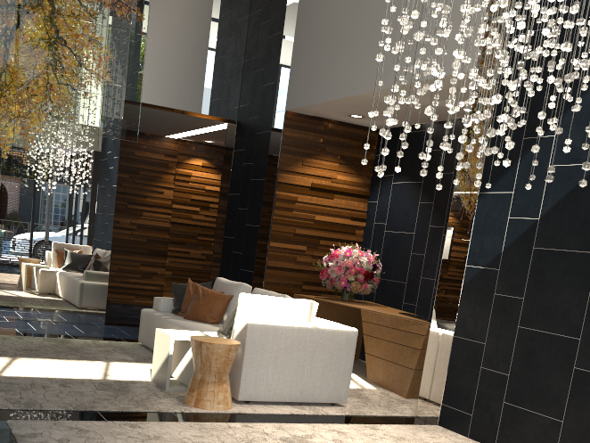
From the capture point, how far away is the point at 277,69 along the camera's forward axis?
31.7ft

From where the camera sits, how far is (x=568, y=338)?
5226mm

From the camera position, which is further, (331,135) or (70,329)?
(331,135)

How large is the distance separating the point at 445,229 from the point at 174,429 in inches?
178

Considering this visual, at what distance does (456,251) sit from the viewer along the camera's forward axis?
6346mm

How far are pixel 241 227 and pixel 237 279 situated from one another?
25.9 inches

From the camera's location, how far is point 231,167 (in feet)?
34.6

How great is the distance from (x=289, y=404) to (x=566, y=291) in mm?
2290

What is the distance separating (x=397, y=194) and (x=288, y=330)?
12.1 feet

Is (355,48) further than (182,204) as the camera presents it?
No

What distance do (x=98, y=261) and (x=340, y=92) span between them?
12.1 ft

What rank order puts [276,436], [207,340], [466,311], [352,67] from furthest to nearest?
[352,67]
[466,311]
[207,340]
[276,436]

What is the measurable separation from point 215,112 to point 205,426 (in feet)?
19.7

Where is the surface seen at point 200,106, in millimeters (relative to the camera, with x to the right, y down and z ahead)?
(-1216, -1433, 10322)

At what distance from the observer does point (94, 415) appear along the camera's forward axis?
501 centimetres

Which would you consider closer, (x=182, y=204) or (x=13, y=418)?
(x=13, y=418)

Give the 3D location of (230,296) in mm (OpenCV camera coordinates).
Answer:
(-648, 743, 7770)

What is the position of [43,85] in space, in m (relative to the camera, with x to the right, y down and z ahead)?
(-2.68, -1.43, 8.49)

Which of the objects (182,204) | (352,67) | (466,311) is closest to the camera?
(466,311)

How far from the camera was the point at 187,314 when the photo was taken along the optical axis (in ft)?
25.6

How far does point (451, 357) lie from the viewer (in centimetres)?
618

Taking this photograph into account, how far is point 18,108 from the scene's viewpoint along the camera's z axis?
8369 mm

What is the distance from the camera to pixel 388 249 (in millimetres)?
9406
